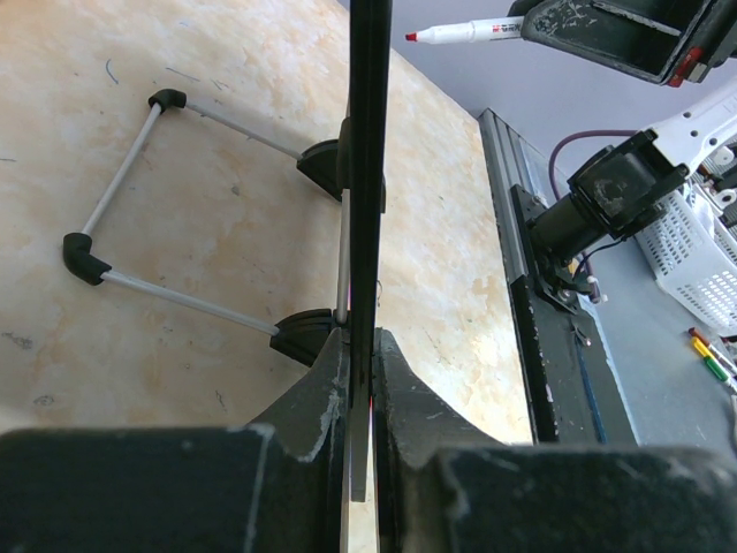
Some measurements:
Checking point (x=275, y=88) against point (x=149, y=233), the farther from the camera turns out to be point (x=275, y=88).
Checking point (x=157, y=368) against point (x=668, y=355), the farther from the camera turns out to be point (x=668, y=355).
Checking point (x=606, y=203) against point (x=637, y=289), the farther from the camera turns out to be point (x=637, y=289).
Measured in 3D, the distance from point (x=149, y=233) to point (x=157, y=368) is 74 millimeters.
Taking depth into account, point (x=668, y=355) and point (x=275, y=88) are 600 millimeters apart.
